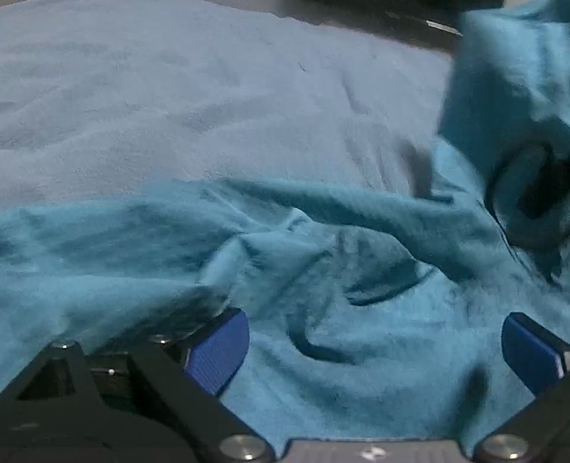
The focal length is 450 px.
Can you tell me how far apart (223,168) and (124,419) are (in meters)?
0.255

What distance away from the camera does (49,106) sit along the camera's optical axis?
35.4 cm

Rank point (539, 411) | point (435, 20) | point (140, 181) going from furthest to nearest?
point (435, 20) > point (140, 181) > point (539, 411)

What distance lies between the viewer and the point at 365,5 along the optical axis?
61.93 inches

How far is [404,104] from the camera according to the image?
0.504m

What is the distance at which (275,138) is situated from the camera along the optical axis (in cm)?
36.5

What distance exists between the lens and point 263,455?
0.065 metres

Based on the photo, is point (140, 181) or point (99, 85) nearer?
point (140, 181)

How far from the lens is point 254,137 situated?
36.1 cm

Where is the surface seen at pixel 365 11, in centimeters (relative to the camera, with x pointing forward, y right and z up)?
(158.6, 28.9, 85.5)

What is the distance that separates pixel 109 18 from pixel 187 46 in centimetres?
22.3

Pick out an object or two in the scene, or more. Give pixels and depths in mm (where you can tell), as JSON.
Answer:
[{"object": "blue bed cover", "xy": [122, 80], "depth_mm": 427}, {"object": "teal T-shirt", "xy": [337, 266]}]

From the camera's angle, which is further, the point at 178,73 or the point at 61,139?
the point at 178,73

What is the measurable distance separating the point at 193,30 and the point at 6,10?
16.99 inches

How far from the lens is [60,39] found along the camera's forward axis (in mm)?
532

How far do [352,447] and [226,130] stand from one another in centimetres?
32.5

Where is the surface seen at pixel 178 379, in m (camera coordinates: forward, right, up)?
(0.087, -0.023, -0.030)

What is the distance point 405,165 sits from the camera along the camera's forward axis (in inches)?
14.45
